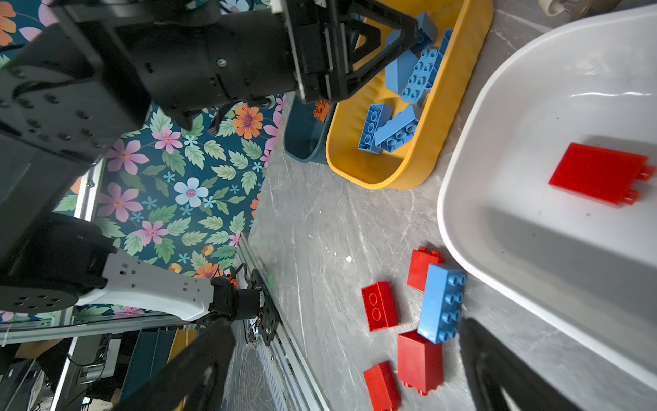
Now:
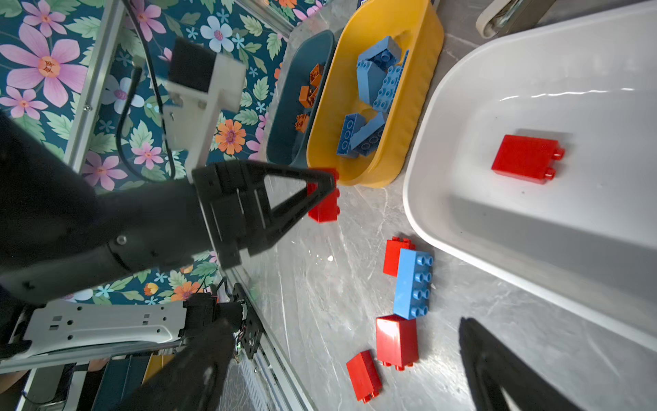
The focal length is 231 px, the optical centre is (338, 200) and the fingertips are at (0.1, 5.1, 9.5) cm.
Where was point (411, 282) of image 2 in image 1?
[440, 303]
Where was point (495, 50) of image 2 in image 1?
[572, 36]
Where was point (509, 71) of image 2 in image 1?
[586, 62]
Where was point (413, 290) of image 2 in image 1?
[442, 312]
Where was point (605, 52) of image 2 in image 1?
out of view
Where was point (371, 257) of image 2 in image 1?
[394, 264]
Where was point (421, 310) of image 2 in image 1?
[449, 333]
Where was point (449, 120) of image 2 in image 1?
[500, 118]
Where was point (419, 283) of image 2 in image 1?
[449, 305]
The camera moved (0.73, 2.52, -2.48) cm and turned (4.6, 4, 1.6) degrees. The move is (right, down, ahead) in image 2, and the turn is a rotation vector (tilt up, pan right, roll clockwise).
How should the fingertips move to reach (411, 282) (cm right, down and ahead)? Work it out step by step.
Same point in image 1: (440, 303)
Lens distortion: small
Corrected for the turn = (440, 303) rotated by (-4.6, -4, -1.6) degrees = (428, 320)
Shift in y = 320 - 282 = 38 px
Pixels from centre = 320 - 200 = 120 px
Depth = (focal length · move down - pixels from centre · move ahead) / shift = (231 · 2.52 - 120 · (-2.48)) / 38 = (582.12 - (-297.6)) / 38 = 879.72 / 38 = 23.2 cm
Right of the camera ≈ 7.3 cm
Down from the camera ≈ 7.7 cm
From the fingertips = (right, down, depth) - fingertips = (7.3, 7.7, 23.2) - (0.1, 5.1, 9.5) = (7.2, 2.6, 13.7) cm
Is that point where the fingertips would close? no
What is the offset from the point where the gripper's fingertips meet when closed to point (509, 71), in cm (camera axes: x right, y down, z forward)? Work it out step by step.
Same point in image 1: (586, 62)
Lens distortion: small, but non-square pixels can throw off triangulation
Depth ≈ 19.9 cm
Right of the camera ≈ 14.7 cm
Down from the camera ≈ -10.4 cm
From the fingertips = (right, down, depth) - fingertips = (14.7, -10.4, 19.9) - (0.1, 5.1, 9.5) = (14.6, -15.5, 10.4) cm
Is that point where the fingertips would close? no
